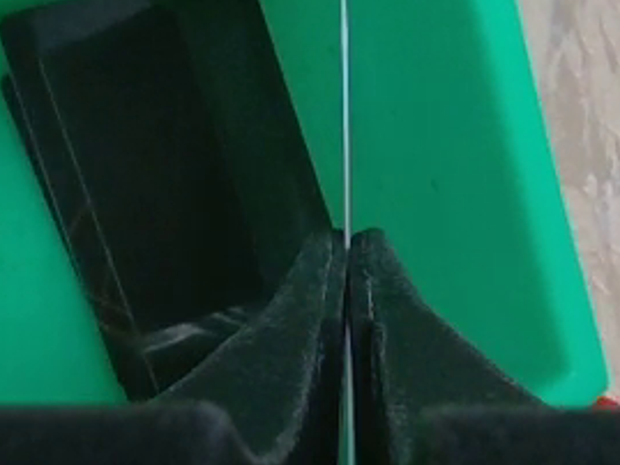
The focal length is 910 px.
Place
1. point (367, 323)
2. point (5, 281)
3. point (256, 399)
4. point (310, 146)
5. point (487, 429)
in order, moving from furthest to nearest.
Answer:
point (310, 146), point (5, 281), point (367, 323), point (256, 399), point (487, 429)

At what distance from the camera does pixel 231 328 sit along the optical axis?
21.3cm

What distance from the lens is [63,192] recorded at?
19.3 cm

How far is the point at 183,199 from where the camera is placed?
20.2 cm

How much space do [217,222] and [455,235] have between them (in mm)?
54

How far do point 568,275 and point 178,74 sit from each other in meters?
0.093

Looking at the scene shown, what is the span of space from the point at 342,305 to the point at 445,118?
2.98 inches

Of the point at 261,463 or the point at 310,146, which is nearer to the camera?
the point at 261,463

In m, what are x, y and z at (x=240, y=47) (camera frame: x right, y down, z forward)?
(-0.016, -0.042, 0.204)

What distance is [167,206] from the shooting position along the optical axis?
20.0 centimetres

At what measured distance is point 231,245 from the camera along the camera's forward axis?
8.24 inches

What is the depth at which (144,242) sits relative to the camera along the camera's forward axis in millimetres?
199

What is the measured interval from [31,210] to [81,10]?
0.044 meters

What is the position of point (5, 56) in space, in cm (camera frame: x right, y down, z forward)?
(-6.3, -3.7, 18.7)

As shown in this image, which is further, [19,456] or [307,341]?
[307,341]

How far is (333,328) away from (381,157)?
0.094 meters

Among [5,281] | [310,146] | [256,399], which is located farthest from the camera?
[310,146]

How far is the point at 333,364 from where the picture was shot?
9.2 cm

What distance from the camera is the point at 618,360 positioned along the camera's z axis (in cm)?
30.8

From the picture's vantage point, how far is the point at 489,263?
0.603 feet

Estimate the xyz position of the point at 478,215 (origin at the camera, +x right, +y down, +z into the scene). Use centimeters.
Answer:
(3.4, -0.4, 18.0)

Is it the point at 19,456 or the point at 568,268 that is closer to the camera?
the point at 19,456

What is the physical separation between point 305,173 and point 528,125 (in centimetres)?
6.4
